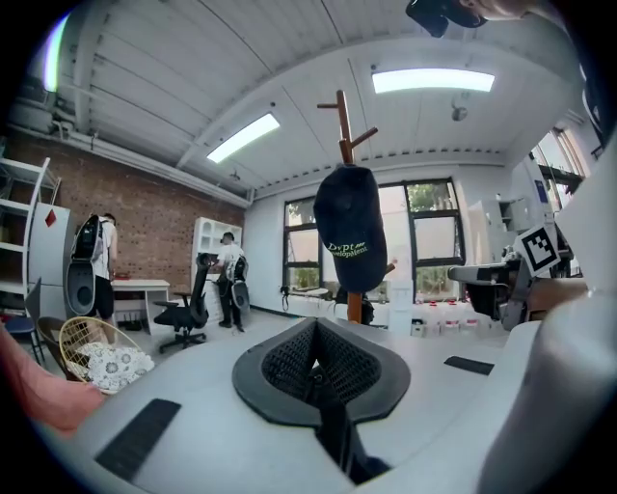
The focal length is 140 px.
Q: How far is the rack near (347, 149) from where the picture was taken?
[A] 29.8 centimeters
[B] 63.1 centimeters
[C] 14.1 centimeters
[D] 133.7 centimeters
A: [A] 29.8 centimeters
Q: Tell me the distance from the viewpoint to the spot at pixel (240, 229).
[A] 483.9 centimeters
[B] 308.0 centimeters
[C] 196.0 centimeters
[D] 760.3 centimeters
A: [B] 308.0 centimeters
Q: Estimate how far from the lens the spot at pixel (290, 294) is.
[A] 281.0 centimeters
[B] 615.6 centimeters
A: [A] 281.0 centimeters
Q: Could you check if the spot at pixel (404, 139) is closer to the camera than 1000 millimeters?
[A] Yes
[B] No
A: [B] No
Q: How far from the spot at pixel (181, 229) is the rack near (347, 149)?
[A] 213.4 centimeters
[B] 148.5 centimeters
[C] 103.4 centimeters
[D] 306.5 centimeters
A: [D] 306.5 centimeters
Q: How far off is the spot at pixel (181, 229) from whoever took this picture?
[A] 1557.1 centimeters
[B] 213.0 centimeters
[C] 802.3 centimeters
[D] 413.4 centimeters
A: [B] 213.0 centimeters
